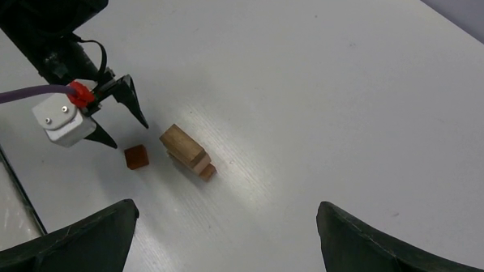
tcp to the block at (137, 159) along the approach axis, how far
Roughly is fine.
23 cm ahead.
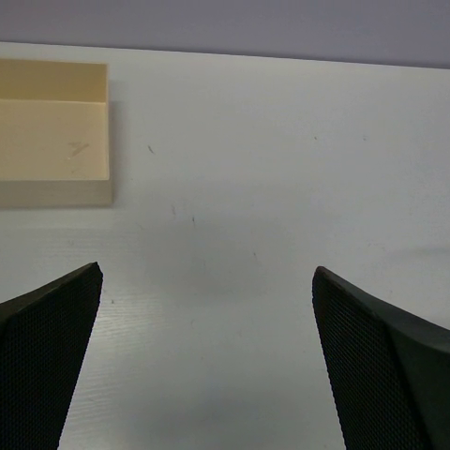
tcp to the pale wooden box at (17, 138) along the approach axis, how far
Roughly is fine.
28 cm ahead.
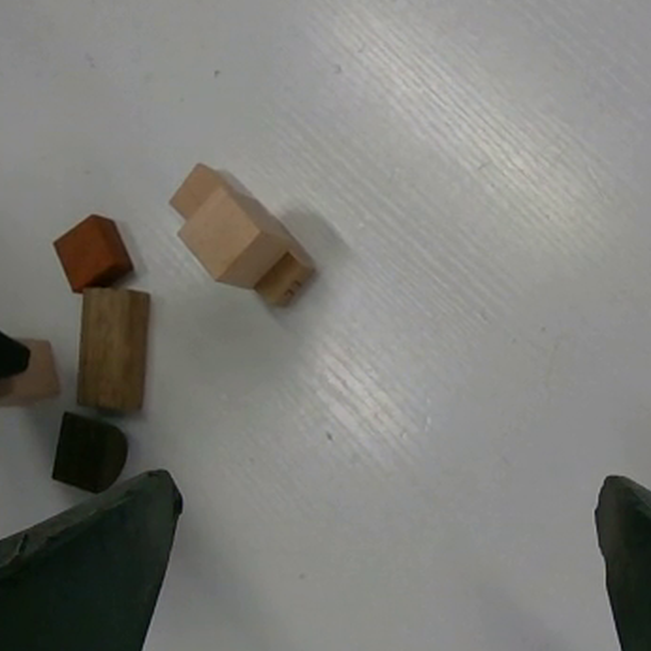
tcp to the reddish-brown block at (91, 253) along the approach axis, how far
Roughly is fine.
21 cm ahead.
